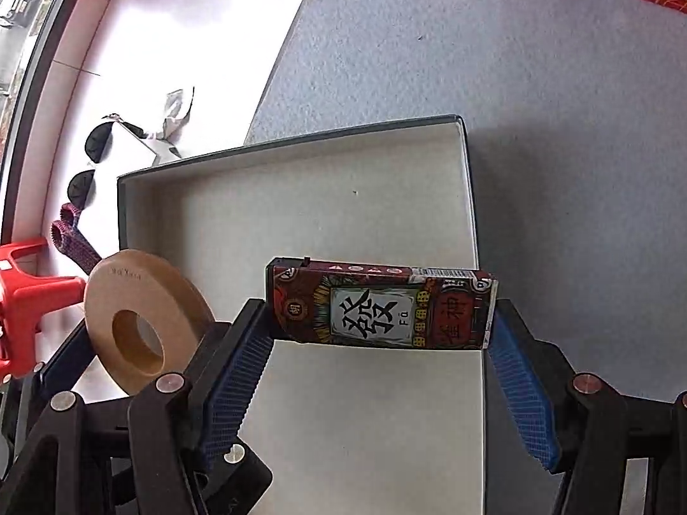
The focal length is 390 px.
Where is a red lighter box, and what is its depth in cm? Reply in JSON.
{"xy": [348, 303], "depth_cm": 10.5}
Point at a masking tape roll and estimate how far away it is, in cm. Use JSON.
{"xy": [132, 284], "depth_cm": 14.3}
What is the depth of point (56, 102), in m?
0.97
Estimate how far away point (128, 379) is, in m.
0.15
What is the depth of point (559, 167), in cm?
18.6
